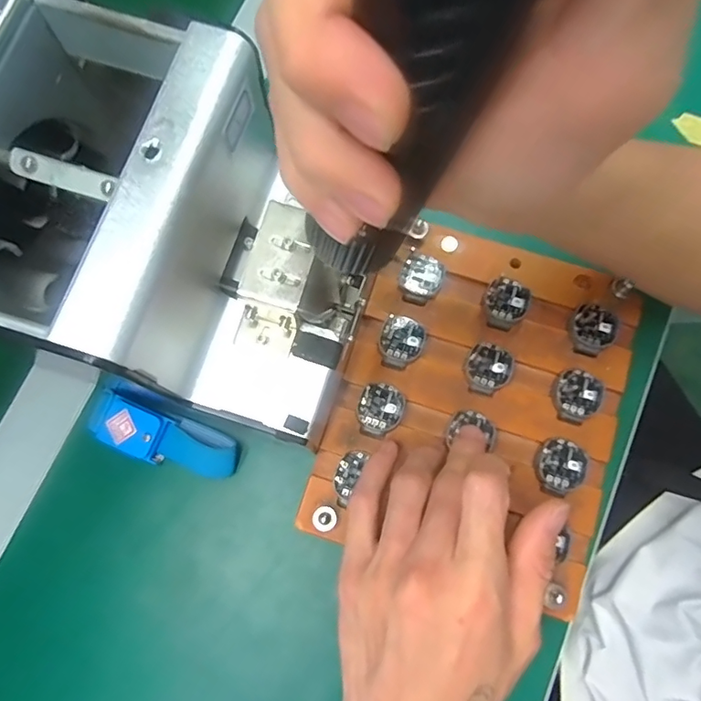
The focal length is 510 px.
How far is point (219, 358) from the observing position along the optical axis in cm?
21.5

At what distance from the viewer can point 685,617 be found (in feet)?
1.24

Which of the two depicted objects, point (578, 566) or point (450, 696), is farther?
point (578, 566)

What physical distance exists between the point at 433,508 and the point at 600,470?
0.354ft

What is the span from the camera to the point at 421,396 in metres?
0.28

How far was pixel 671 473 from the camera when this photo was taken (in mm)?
447

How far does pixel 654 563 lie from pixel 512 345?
0.903ft

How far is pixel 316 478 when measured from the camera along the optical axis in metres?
0.27

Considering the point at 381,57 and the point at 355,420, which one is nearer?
the point at 381,57

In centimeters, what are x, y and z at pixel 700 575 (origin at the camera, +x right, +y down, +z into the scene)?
(28.2, 18.1, 39.9)

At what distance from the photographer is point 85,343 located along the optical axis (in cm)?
15.0

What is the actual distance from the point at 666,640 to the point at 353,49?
0.46 metres

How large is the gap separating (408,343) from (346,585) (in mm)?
129

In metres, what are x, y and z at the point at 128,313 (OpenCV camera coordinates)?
(-0.067, -0.011, 0.155)

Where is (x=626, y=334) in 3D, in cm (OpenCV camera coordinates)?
(15.4, -0.8, 28.5)

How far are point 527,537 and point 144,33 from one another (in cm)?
24.5

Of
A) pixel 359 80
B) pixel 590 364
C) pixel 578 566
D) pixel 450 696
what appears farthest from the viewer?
pixel 590 364

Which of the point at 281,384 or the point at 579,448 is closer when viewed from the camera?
the point at 281,384

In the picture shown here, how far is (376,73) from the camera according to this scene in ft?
0.32

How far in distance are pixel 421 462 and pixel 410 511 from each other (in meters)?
0.03

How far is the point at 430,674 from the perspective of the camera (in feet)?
0.62

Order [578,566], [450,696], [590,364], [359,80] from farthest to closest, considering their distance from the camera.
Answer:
[590,364]
[578,566]
[450,696]
[359,80]

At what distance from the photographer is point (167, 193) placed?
0.16m
